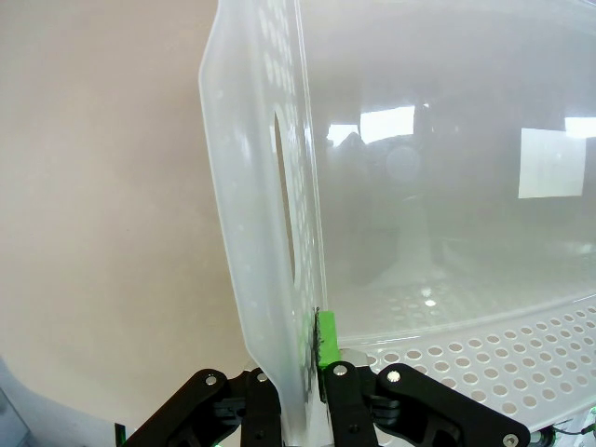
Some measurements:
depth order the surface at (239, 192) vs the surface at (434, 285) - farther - The surface at (434, 285).
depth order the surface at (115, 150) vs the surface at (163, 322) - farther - The surface at (163, 322).
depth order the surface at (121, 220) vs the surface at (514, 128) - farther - The surface at (121, 220).
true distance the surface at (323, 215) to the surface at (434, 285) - 73 mm.
